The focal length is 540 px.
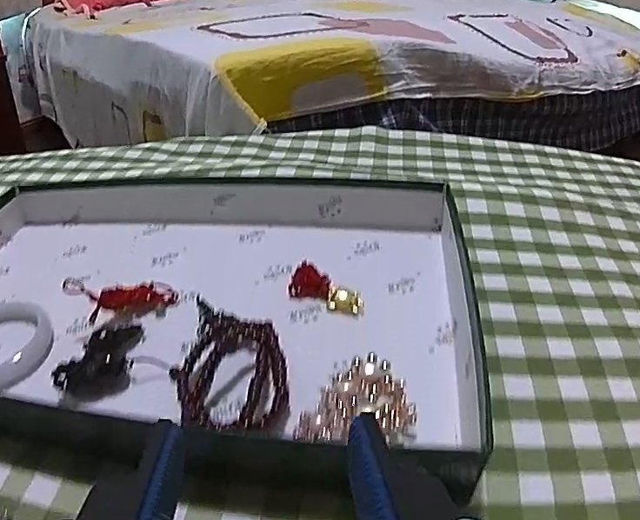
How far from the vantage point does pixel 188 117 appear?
62.2 centimetres

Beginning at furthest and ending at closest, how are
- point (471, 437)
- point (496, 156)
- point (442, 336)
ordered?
point (496, 156)
point (442, 336)
point (471, 437)

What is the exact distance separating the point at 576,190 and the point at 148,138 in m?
0.617

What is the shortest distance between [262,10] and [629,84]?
822mm

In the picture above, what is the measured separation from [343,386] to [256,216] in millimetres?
168

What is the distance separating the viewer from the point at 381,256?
0.328 m

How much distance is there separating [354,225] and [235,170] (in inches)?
4.92

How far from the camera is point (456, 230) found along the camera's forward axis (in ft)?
0.972

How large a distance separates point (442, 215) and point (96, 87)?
35.29 inches

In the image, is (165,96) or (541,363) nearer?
(541,363)

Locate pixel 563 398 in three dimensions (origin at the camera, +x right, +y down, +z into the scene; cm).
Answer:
(11.7, 6.3, 22.9)

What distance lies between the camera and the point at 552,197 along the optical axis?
0.387 meters

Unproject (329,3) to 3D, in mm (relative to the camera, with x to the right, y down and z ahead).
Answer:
(32, -576, 1104)

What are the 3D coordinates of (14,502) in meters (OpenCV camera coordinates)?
(-0.127, 0.101, 0.180)

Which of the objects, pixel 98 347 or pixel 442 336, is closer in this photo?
pixel 98 347

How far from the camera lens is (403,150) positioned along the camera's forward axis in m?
0.521

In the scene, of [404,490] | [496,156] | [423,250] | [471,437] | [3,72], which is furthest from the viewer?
[3,72]

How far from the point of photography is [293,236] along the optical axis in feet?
1.151

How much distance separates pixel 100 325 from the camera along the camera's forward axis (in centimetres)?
27.9

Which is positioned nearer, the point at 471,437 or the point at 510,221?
the point at 471,437

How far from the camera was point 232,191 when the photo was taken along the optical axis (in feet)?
1.177

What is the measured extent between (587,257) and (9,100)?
2.215 meters

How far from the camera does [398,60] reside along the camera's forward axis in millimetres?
667
